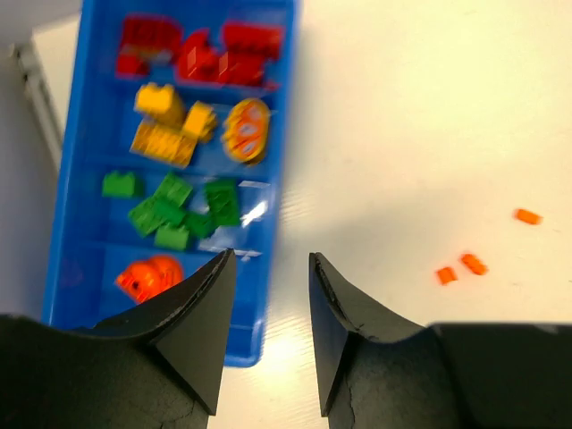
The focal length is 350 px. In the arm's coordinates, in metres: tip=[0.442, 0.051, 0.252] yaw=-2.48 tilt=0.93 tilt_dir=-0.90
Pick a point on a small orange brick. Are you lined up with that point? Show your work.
Small orange brick: pixel (469, 259)
Where the gripper would land if it went straight down: (283, 243)
Error right in the image ~ 0.207 m
Error up in the image ~ -0.016 m
Image right, in the arm's axes = (cos(yaw), sin(yaw)) = (cos(-2.48), sin(-2.48)) = (-0.789, -0.614)
Image up, in the arm's axes = (-sin(yaw), cos(yaw)) = (0.614, -0.789)
Move = error right * image right + error up * image up = 0.207 * (-0.789, -0.614) + (-0.016) * (0.614, -0.789) = (-0.173, -0.114) m
New position = tip + move = (0.442, 0.051) + (-0.173, -0.114) = (0.269, -0.063) m
Distance to move = sqrt((-0.173)**2 + (-0.114)**2) = 0.207 m
Lined up (within 0.02 m)? 0.207 >= 0.02, so no
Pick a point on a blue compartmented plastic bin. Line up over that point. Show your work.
Blue compartmented plastic bin: pixel (96, 241)
Where the gripper would land if it went straight down: (283, 243)
Error right in the image ~ -0.197 m
Error up in the image ~ 0.001 m
Image right, in the arm's axes = (cos(yaw), sin(yaw)) = (cos(-2.48), sin(-2.48)) = (-0.789, -0.614)
Image up, in the arm's axes = (-sin(yaw), cos(yaw)) = (0.614, -0.789)
Move = error right * image right + error up * image up = -0.197 * (-0.789, -0.614) + 0.001 * (0.614, -0.789) = (0.156, 0.120) m
New position = tip + move = (0.442, 0.051) + (0.156, 0.120) = (0.598, 0.171) m
Distance to move = sqrt(0.156**2 + 0.120**2) = 0.197 m
Lined up to begin with (within 0.02 m)? 0.197 >= 0.02, so no
